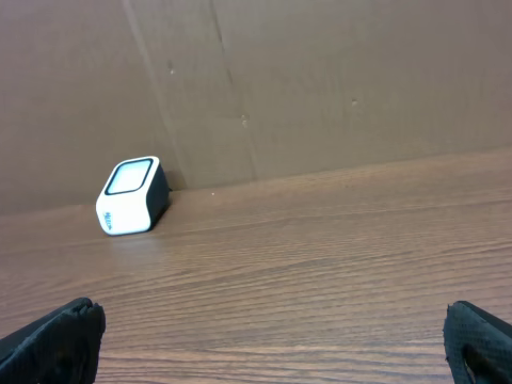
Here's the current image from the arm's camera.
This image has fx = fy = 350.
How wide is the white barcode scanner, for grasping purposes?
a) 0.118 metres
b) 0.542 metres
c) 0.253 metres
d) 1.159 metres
a
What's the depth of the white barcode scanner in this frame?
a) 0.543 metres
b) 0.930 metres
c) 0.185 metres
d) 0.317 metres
a
